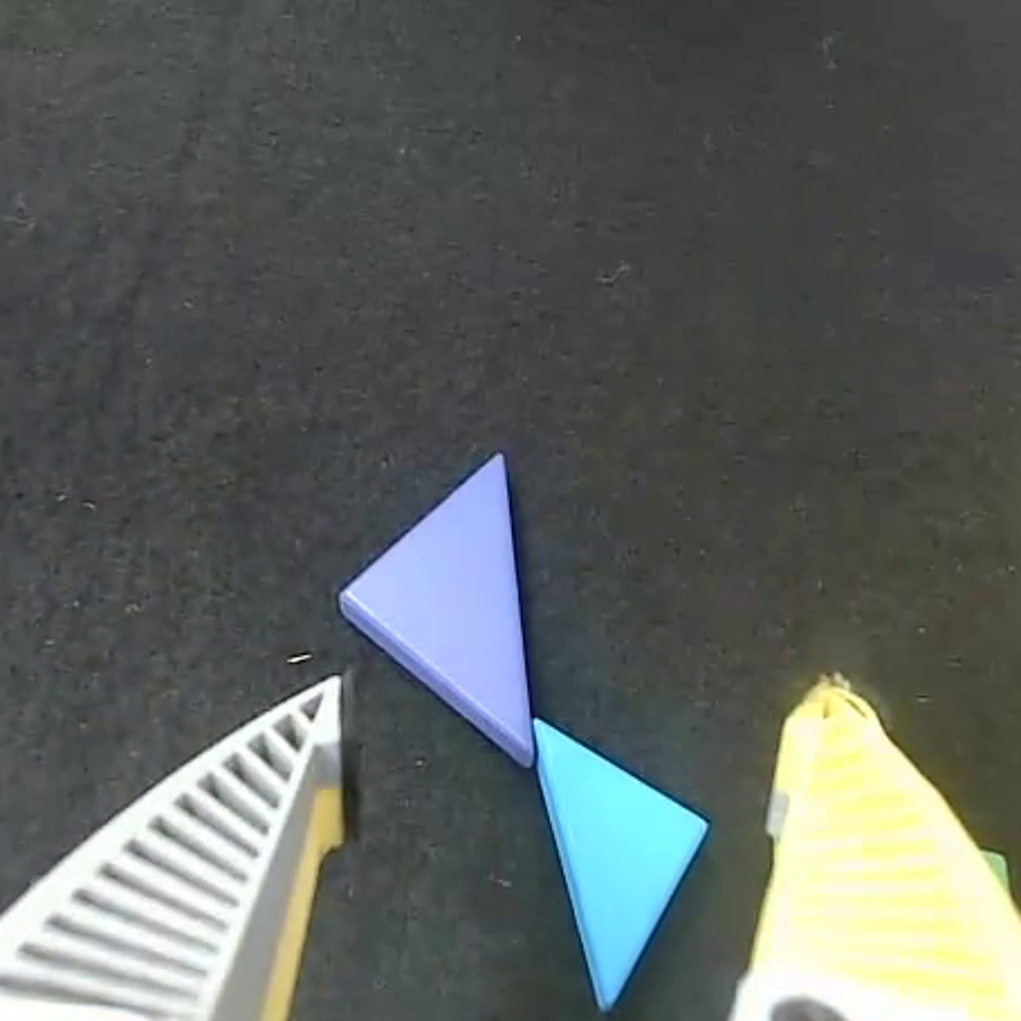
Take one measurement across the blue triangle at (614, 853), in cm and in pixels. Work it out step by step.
True span ≈ 2.6 cm
Edges: (561, 868), (708, 829)
Apparent span = √((708 − 561)² + (868 − 829)²) = 152 px
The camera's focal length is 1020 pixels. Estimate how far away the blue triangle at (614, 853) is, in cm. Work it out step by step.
Distance from the camera = focal length × true span ÷ apparent span = 1020 × 2.6 ÷ 152 = 17.4 cm
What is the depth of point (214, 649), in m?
0.199
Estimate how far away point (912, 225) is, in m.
0.253
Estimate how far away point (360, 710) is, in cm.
19.2
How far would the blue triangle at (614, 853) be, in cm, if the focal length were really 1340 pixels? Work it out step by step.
Distance from the camera = focal length × true span ÷ apparent span = 1340 × 2.6 ÷ 152 = 22.9 cm
